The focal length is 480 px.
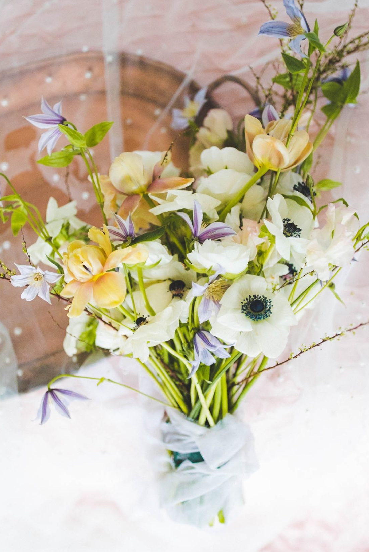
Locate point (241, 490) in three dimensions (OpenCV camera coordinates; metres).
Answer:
(0.09, 0.33, 0.72)

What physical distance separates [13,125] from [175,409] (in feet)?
1.70

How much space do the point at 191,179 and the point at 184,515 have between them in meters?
0.51

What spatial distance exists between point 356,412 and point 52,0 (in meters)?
0.82

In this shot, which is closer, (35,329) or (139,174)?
(139,174)

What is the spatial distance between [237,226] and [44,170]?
0.42 metres

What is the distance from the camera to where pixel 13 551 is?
33.3 inches

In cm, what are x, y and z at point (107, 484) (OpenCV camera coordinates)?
(-14, 38, 86)

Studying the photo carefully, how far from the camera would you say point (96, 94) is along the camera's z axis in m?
0.79

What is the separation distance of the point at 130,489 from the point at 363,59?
809 millimetres

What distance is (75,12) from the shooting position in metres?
0.78

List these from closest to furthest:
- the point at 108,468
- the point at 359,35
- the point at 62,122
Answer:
the point at 62,122
the point at 359,35
the point at 108,468

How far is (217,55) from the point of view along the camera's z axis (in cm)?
79

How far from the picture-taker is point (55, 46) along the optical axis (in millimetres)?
787

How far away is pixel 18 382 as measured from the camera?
2.58ft

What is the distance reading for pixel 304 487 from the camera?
846mm

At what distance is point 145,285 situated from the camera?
0.55 m

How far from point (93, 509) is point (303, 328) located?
20.3 inches

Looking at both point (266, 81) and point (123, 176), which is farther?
point (266, 81)

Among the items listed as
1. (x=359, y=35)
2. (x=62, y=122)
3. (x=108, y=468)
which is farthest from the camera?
(x=108, y=468)

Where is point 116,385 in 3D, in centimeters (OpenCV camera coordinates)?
(-12, 19, 82)

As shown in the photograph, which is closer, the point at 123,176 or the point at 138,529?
the point at 123,176

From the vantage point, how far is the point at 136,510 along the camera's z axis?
2.86 feet
